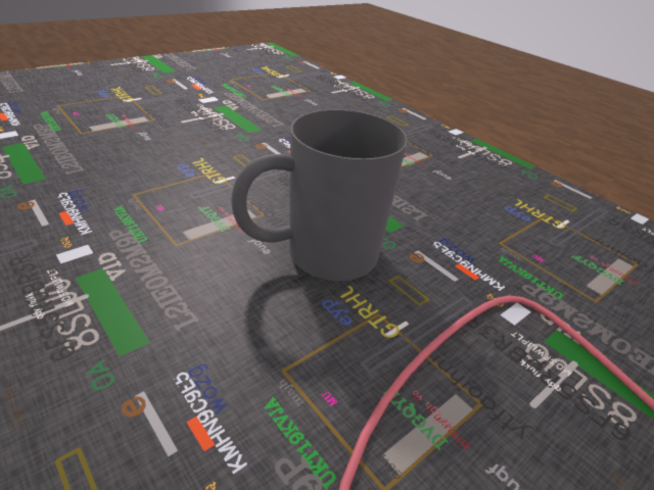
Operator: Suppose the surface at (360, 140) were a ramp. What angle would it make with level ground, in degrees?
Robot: About 89°
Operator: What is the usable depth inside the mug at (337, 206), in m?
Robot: About 0.096 m
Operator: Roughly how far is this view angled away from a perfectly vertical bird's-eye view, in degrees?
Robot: About 52°
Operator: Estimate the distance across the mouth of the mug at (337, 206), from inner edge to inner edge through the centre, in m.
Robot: About 0.074 m
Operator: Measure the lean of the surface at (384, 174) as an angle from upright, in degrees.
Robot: About 1°
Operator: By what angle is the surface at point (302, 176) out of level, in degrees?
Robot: About 88°
